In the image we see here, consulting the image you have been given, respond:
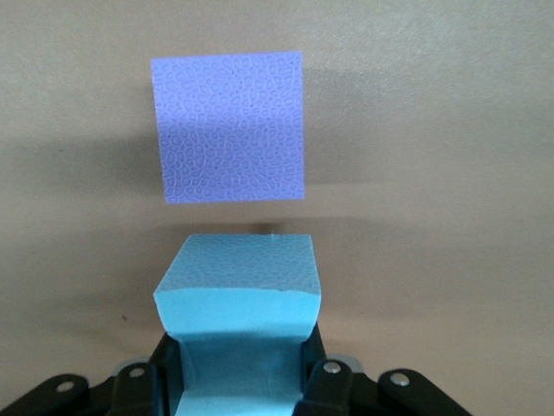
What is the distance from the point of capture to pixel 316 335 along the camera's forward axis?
0.474 ft

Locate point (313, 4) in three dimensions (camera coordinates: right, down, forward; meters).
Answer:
(0.019, -0.106, 0.193)

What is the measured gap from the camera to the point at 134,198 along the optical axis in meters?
0.221

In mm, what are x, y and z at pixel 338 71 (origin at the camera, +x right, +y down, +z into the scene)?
(33, -74, 202)

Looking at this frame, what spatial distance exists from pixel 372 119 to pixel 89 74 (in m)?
0.158

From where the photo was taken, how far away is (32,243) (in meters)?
0.229

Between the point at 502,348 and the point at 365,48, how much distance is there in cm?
20.9

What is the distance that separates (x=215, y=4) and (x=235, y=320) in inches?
6.26

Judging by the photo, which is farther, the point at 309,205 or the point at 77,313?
the point at 77,313

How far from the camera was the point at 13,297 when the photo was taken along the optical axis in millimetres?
239

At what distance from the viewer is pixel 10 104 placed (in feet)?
0.678

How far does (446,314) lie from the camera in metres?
0.241

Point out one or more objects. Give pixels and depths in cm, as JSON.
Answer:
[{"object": "blue block", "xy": [241, 304], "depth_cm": 13.0}]

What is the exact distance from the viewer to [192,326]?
132mm

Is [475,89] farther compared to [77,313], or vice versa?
[77,313]

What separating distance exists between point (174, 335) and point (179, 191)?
2.31 inches

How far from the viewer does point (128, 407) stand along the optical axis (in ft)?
0.306

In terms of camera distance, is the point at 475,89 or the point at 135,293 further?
the point at 135,293
